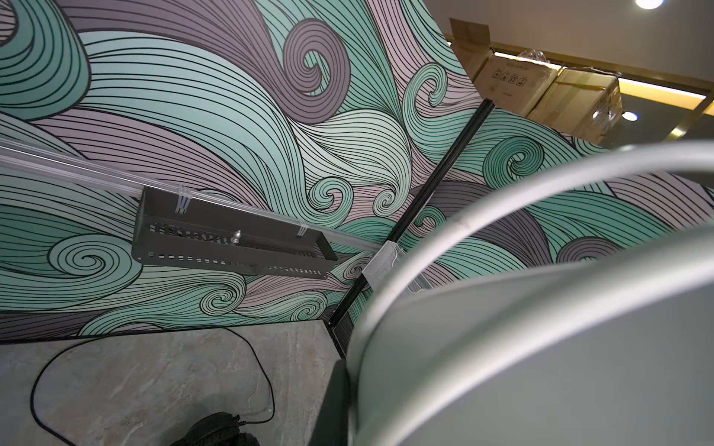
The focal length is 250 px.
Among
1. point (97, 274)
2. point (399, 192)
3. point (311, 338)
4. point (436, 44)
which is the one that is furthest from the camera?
point (311, 338)

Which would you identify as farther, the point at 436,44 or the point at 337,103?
the point at 436,44

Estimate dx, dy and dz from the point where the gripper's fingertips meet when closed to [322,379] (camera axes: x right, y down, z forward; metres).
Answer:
(-0.096, 0.410, 0.726)

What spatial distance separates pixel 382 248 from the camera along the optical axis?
872 millimetres

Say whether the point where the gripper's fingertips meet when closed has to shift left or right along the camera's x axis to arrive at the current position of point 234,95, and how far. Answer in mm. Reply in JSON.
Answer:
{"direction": "left", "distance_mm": 218}

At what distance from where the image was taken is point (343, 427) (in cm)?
6.4

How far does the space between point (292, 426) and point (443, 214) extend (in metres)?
0.730

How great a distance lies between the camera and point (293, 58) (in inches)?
18.81

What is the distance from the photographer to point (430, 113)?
71.9cm

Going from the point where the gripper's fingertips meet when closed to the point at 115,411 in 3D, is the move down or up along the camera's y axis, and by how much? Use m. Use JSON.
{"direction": "down", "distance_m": 0.288}

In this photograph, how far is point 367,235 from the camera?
89.0cm

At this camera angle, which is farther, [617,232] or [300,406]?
[300,406]

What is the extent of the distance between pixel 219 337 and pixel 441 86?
918 mm

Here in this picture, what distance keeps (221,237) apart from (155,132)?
216mm

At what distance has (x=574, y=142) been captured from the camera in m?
0.626

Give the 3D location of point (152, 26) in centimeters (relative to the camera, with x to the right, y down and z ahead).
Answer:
(-29.3, -27.9, 36.8)

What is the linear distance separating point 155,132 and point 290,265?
33.8cm

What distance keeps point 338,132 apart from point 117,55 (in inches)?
15.54

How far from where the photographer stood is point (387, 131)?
0.681 meters

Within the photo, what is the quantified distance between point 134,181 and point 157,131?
0.092 metres

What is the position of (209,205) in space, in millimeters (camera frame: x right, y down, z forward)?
(-294, -46, 518)

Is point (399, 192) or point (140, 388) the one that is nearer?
point (140, 388)

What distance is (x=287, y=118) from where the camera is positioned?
1.753 ft

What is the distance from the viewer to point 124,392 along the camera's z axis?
52.5 centimetres

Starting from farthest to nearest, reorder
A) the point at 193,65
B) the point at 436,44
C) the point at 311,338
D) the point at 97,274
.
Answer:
the point at 311,338 > the point at 436,44 > the point at 97,274 > the point at 193,65

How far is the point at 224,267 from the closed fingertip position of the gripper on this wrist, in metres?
0.454

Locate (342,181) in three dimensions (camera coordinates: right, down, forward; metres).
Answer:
(-0.027, -0.125, 0.705)
